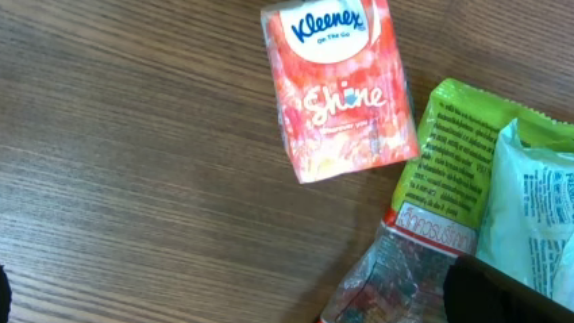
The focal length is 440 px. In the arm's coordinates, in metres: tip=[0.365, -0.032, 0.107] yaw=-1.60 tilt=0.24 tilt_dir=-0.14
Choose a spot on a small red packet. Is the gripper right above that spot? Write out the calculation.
Small red packet: pixel (346, 123)
Going straight down, the gripper lands at: (220, 140)
Offset right in the picture ≈ 0.052 m
Offset up in the picture ≈ 0.017 m
Picture right, in the arm's axes = (cos(yaw), sin(yaw)) = (cos(-1.60), sin(-1.60)) = (-0.029, -1.000)
Picture up, in the arm's axes = (-sin(yaw), cos(yaw)) = (1.000, -0.029)
Move = offset right × picture right + offset up × picture up = 0.052 × (-0.029, -1.000) + 0.017 × (1.000, -0.029) = (0.015, -0.052) m
Goal = tip + move = (0.365, -0.032) + (0.015, -0.052) = (0.380, -0.084) m
Distance to move = √(0.015² + (-0.052)²) = 0.054 m
Lined up (within 0.02 m)? 0.054 ≥ 0.02, so no
